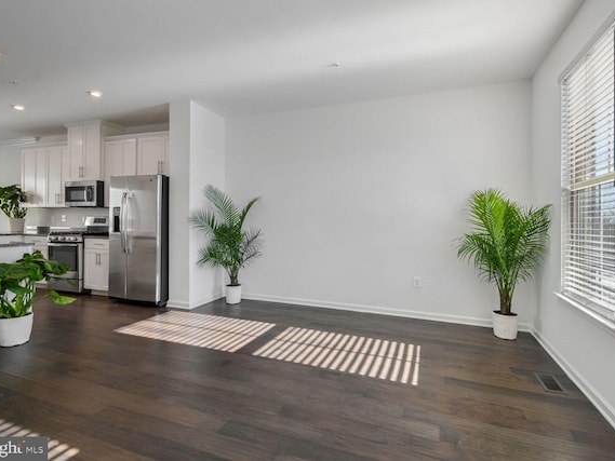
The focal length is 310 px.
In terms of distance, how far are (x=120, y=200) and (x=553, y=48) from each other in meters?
5.30

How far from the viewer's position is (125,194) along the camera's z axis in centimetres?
445

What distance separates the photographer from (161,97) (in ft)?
13.6

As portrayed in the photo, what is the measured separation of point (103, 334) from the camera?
10.9 ft

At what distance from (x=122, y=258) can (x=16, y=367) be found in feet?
6.95

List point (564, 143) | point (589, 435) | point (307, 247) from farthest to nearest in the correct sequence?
point (307, 247), point (564, 143), point (589, 435)

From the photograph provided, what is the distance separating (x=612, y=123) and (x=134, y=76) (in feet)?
14.0

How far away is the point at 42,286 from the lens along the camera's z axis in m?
5.64

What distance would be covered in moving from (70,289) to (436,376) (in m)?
5.64

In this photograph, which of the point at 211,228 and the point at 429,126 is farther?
the point at 211,228

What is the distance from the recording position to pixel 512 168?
338 cm

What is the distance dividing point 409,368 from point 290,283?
2.31 m

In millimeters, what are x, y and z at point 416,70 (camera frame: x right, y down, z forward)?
(1138, -1659, 3187)

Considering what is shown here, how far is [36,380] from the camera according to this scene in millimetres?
2351

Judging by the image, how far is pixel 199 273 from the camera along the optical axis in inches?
175

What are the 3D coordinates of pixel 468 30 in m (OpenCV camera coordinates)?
(1.32, -1.63, 2.50)

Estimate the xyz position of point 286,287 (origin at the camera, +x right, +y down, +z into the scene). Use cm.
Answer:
(-29, 83, 453)

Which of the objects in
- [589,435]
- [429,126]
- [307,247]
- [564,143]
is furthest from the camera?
[307,247]

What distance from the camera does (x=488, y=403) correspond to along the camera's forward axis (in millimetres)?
1987

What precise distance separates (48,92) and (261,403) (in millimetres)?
4516

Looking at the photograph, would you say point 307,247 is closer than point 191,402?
No

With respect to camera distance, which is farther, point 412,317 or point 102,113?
point 102,113

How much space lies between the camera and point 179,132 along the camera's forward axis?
14.0ft
